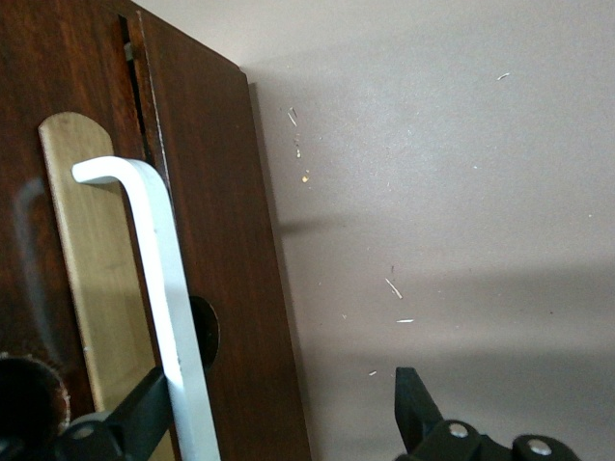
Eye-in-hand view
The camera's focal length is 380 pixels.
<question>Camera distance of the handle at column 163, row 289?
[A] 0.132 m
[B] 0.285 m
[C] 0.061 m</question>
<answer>[A]</answer>
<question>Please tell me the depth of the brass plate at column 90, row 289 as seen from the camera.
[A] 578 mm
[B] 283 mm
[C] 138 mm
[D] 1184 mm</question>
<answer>[C]</answer>
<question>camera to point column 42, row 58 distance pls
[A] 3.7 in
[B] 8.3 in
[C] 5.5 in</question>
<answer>[C]</answer>
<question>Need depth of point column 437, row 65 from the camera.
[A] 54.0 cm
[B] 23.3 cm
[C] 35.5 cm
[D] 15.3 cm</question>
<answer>[B]</answer>
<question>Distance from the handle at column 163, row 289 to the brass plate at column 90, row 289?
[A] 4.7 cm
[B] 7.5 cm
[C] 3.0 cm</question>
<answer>[C]</answer>
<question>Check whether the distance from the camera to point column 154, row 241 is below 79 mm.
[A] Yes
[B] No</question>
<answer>[B]</answer>
